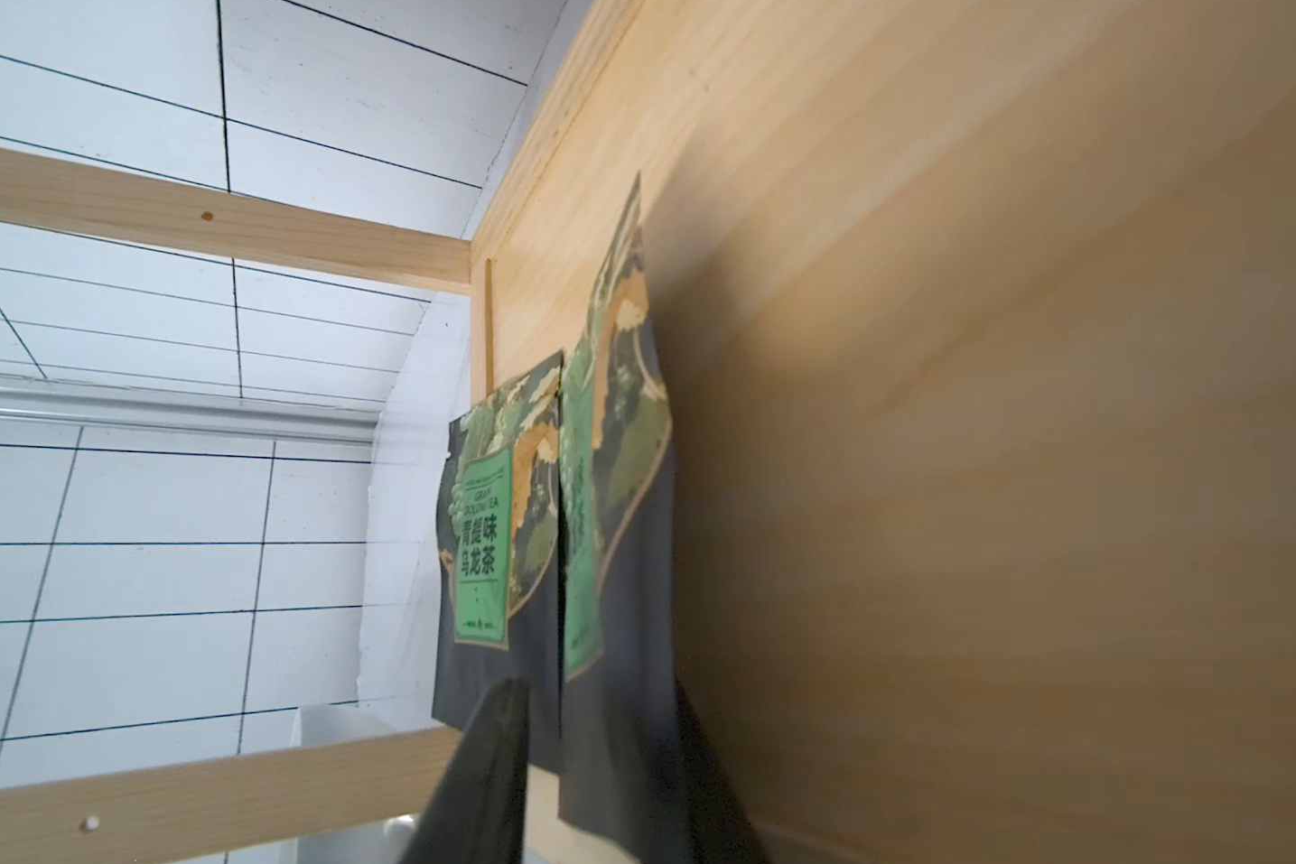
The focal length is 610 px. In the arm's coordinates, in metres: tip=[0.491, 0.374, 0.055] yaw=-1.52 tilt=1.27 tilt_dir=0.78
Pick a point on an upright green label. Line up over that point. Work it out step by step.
Upright green label: pixel (482, 549)
Spot straight below the gripper: (589, 709)
Gap right in the picture: about -0.075 m
Gap up in the picture: about 0.026 m
Picture right, in the arm's axes = (cos(yaw), sin(yaw)) = (cos(-1.52), sin(-1.52)) = (0.051, -0.999)
Picture up, in the arm's axes = (-sin(yaw), cos(yaw)) = (0.999, 0.051)
Move = gap right * picture right + gap up * picture up = -0.075 * (0.051, -0.999) + 0.026 * (0.999, 0.051) = (0.022, 0.076) m
Target = tip + move = (0.491, 0.374) + (0.022, 0.076) = (0.513, 0.450) m
Length of the move = sqrt(0.022^2 + 0.076^2) = 0.079 m
Already lined up (within 0.02 m)? 0.079 >= 0.02, so no
